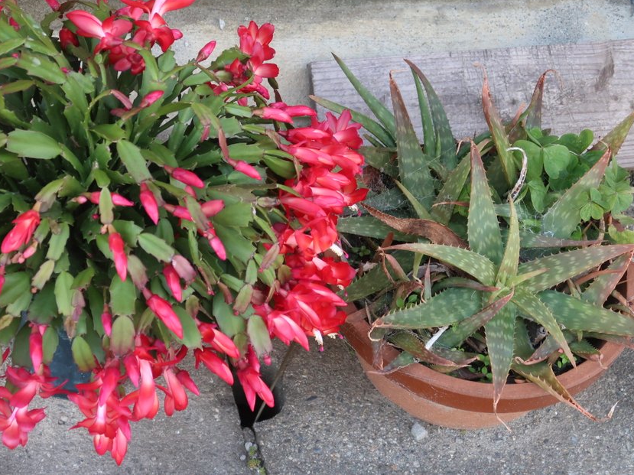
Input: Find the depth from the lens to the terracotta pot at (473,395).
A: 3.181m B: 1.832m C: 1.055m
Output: C
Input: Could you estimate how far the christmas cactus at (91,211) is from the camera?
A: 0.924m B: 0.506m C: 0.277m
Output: A
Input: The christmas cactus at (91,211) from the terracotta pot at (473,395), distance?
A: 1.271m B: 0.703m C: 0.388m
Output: C
